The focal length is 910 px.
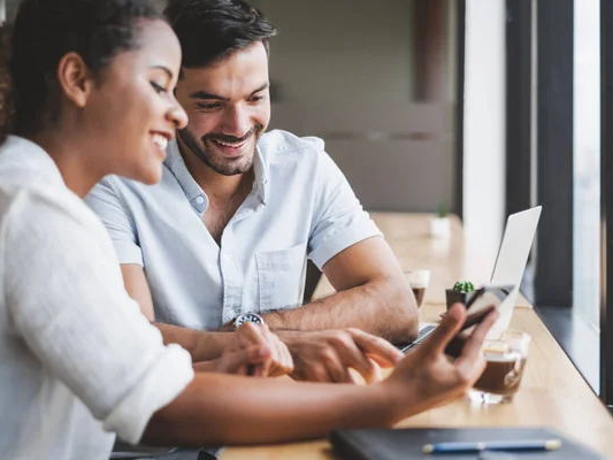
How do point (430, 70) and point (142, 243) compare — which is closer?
point (142, 243)

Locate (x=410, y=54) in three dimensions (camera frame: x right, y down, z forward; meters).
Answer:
(0.67, -1.14, 5.95)

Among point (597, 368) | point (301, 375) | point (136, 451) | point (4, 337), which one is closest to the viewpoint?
point (4, 337)

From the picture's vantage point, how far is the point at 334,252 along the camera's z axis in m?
2.15

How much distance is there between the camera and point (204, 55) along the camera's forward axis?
200cm

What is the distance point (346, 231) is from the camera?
2151 millimetres

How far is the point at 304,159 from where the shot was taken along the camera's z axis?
2205 mm

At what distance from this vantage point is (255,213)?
2.09m

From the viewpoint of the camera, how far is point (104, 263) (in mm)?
1135

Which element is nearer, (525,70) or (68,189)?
(68,189)

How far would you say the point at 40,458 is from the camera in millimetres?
1226

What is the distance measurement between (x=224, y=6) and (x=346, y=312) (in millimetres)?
747

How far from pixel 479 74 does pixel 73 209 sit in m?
4.92

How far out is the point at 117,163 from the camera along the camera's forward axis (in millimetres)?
1342

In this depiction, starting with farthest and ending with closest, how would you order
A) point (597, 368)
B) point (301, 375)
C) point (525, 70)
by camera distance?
point (525, 70)
point (597, 368)
point (301, 375)

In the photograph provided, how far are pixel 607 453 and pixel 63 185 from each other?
0.80m

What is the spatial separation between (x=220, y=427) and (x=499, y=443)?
35 cm

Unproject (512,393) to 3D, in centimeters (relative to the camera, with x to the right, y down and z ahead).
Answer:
(33, 26, 145)

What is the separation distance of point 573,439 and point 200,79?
1.18 meters

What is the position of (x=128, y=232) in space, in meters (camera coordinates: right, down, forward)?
(-0.39, 0.01, 2.01)

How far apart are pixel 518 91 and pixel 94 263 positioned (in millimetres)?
4174

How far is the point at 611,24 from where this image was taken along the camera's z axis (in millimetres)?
2195

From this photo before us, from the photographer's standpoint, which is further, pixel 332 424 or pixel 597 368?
pixel 597 368
